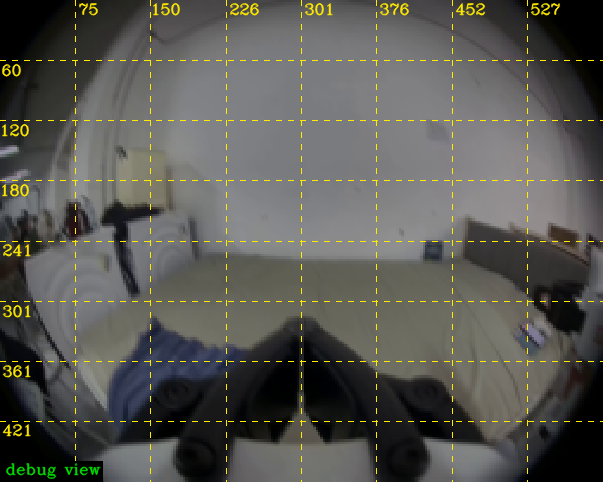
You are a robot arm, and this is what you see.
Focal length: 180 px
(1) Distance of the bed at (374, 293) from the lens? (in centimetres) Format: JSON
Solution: {"answer_cm": 72.3}
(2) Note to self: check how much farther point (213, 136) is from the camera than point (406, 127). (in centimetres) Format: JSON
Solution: {"answer_cm": 16.5}
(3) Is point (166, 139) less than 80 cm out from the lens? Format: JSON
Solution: {"answer": false}
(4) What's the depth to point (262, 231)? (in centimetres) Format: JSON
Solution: {"answer_cm": 126.6}
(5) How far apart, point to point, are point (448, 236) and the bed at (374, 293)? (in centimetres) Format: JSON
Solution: {"answer_cm": 96.3}
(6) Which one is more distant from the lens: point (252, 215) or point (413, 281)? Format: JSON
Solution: {"answer": "point (252, 215)"}
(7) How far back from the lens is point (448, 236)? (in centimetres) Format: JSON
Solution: {"answer_cm": 110.3}
